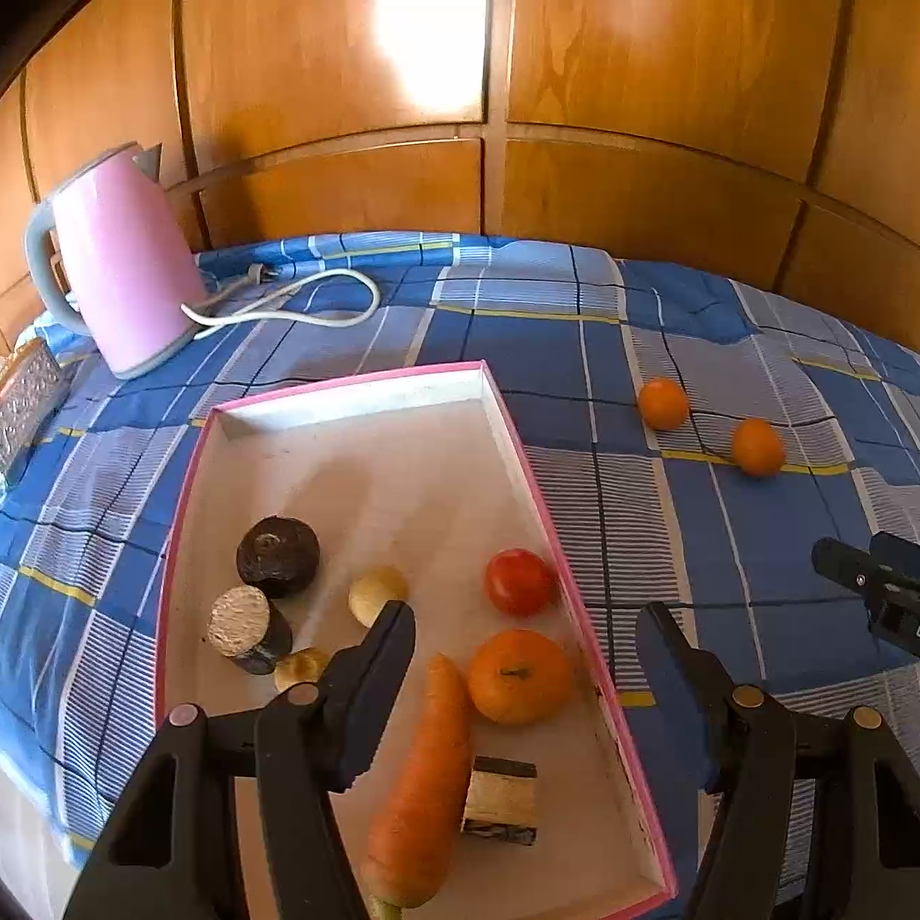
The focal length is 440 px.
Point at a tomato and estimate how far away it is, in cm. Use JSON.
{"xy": [517, 579], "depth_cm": 18.2}
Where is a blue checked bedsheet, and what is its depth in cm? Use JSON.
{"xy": [639, 499], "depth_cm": 24.6}
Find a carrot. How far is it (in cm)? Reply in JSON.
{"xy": [415, 829], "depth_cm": 10.9}
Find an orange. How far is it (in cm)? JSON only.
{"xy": [662, 404], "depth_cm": 27.1}
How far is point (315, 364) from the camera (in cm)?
30.5
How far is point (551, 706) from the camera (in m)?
0.145
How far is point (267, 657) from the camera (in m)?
0.153
